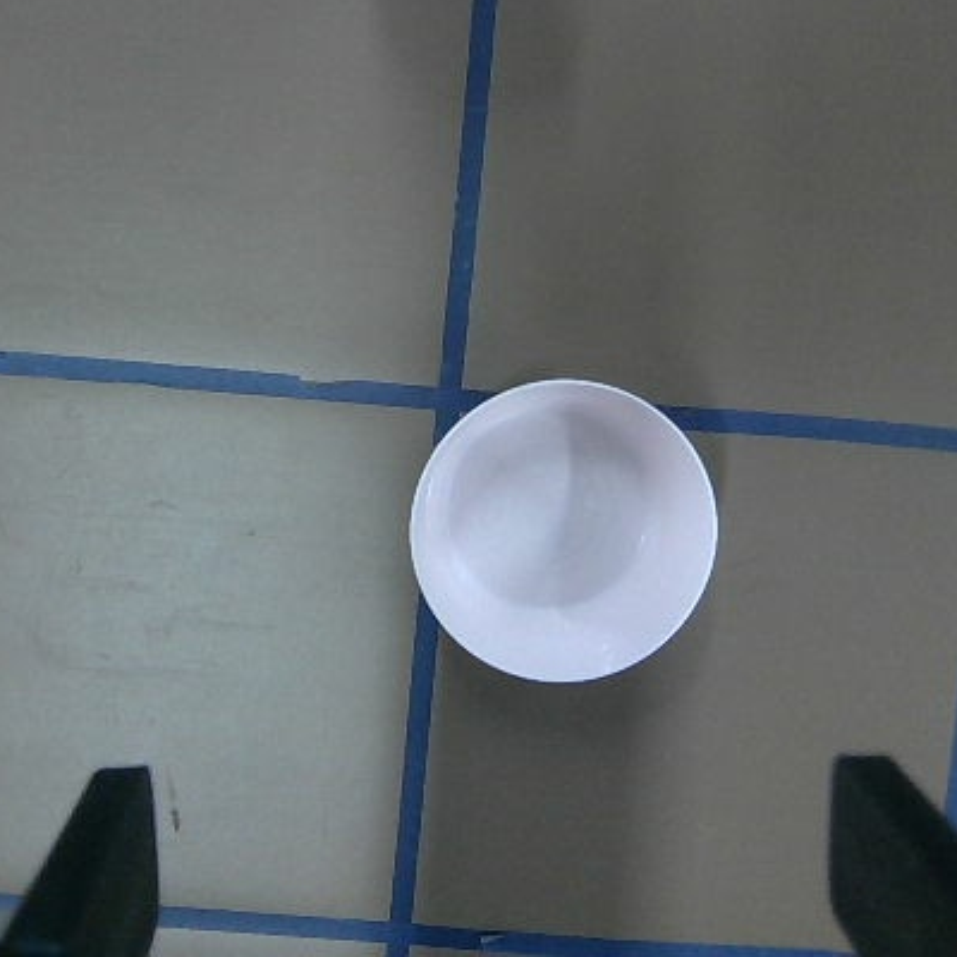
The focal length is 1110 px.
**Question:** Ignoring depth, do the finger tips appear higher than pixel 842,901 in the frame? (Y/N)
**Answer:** Y.

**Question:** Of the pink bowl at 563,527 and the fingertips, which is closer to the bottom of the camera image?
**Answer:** The fingertips.

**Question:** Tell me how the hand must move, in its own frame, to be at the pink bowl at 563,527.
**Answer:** 0.055 metres to the right, 0.038 metres down, 0.311 metres forward.

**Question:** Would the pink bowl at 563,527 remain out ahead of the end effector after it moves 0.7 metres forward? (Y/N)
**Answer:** N.

